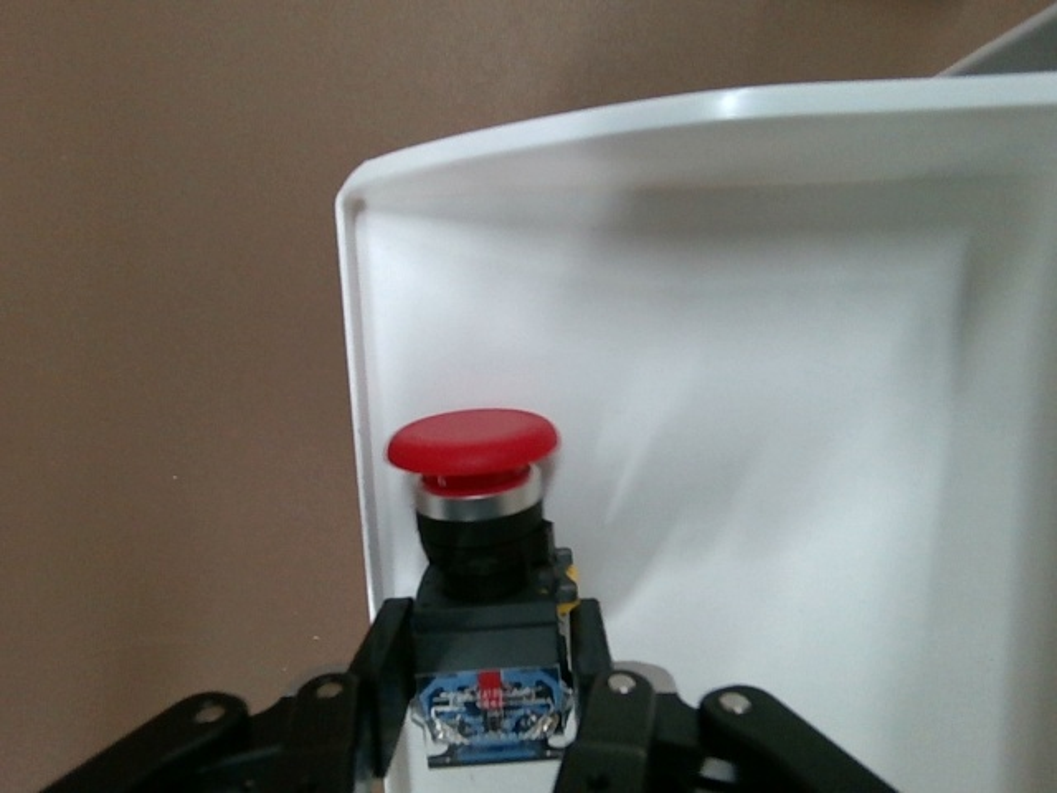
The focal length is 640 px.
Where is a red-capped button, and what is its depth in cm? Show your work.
Pixel: (464, 450)
Edges: (389, 461), (557, 440)
Size in pixels = √((557 − 389)² + (461 − 440)²) = 169 px
True size ≈ 3.7 cm
Distance = focal length × true size ÷ size in pixels = 640 × 3.7 ÷ 169 = 14.0 cm
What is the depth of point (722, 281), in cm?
15.6
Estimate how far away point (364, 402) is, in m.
0.153
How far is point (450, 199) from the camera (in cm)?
14.2
